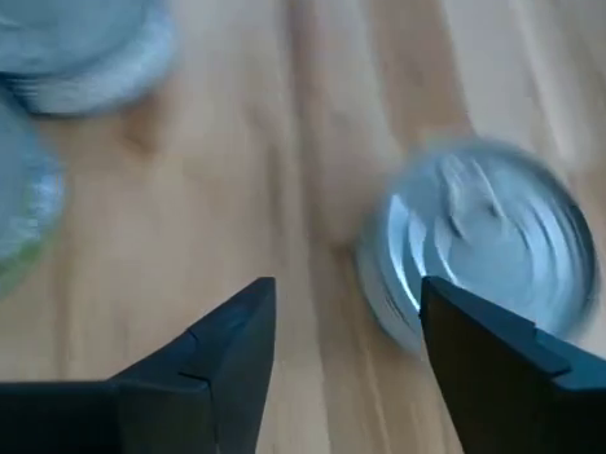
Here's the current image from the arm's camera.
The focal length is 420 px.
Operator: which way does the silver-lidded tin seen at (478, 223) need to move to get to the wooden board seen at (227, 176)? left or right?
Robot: left
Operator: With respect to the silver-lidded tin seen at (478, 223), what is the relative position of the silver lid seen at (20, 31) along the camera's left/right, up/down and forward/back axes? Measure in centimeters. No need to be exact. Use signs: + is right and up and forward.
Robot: (-16, +7, -1)
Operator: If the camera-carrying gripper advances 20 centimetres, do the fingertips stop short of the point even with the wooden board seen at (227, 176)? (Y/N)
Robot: N
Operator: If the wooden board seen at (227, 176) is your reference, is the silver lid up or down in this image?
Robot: up
